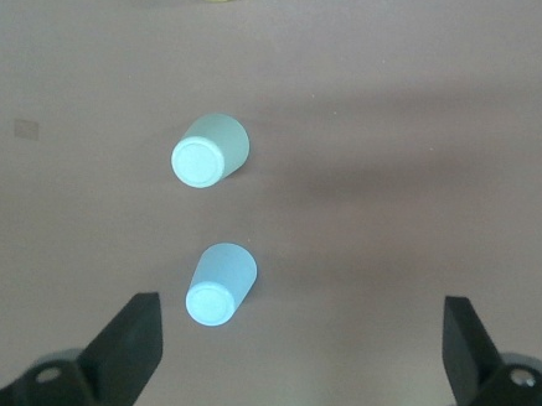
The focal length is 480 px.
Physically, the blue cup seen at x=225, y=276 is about four inches in length.
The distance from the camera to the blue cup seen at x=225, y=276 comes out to twenty-two inches.
